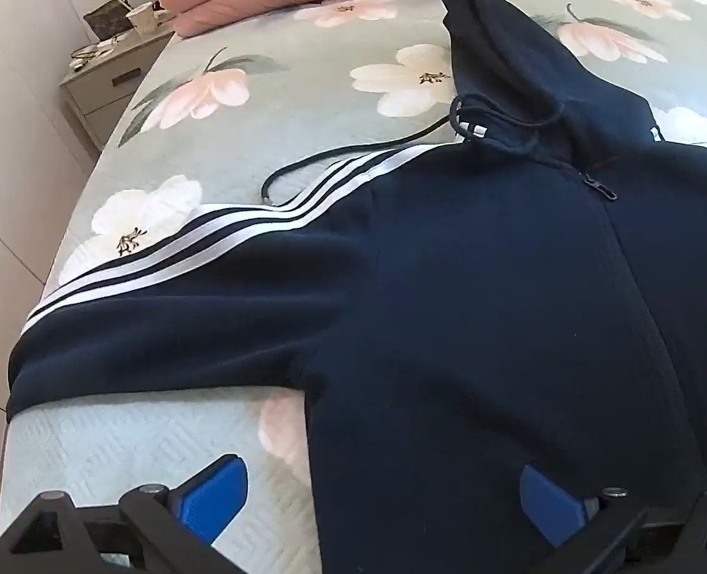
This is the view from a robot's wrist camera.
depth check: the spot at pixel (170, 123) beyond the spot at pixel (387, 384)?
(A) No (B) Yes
B

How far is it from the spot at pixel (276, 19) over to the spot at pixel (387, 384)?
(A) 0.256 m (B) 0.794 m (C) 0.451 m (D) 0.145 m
B

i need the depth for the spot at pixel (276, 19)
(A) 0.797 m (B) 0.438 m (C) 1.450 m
A

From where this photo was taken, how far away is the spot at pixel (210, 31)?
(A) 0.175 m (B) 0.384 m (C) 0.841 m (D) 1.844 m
C

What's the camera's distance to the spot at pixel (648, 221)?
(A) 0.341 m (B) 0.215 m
A

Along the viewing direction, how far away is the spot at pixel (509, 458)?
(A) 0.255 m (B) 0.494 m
A

